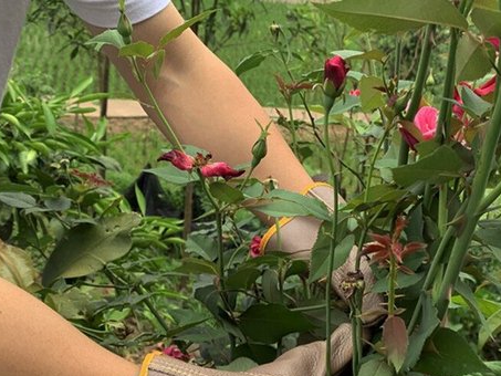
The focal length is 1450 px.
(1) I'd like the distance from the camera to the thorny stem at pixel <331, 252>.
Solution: approximately 947 millimeters
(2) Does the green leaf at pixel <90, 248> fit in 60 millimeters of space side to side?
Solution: yes
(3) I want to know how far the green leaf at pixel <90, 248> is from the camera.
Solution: approximately 1215 millimeters
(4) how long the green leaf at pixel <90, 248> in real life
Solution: approximately 95 millimeters
